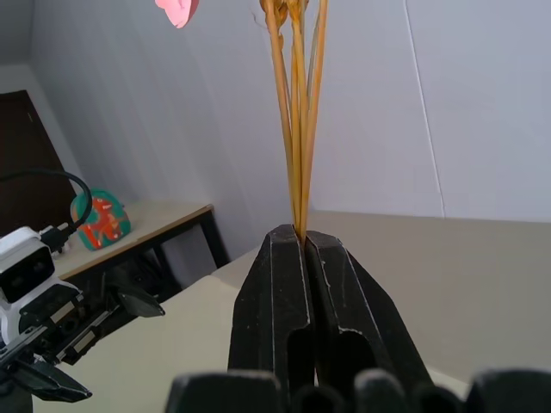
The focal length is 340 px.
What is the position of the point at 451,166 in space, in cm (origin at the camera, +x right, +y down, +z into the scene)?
(35.3, -7.5, 66.5)

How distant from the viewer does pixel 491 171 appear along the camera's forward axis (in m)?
0.614

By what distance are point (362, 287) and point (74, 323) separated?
299 mm

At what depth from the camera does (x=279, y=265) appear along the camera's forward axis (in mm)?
71

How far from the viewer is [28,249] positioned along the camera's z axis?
0.888ft

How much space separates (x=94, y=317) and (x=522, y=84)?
0.662m

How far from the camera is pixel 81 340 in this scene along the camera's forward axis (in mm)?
283

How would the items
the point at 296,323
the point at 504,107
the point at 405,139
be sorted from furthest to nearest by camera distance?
the point at 405,139, the point at 504,107, the point at 296,323

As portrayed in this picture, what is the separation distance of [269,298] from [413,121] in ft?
2.318

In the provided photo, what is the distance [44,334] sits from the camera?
0.877ft

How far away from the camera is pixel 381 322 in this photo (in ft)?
0.202

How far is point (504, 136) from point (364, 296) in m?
0.649

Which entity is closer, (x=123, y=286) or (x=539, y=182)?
(x=123, y=286)

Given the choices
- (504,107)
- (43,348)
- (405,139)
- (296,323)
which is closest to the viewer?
(296,323)

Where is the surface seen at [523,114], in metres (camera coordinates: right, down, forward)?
(0.406, -0.145, 0.542)

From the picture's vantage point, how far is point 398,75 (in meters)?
0.665

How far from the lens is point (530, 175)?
0.570 metres

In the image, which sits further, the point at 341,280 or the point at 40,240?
the point at 40,240

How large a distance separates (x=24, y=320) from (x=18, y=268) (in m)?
0.041

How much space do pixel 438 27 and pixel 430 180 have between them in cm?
28.8

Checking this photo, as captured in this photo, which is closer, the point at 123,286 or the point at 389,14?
the point at 123,286

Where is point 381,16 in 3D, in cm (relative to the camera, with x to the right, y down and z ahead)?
(20.9, -35.7, 64.2)

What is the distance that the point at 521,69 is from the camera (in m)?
0.522
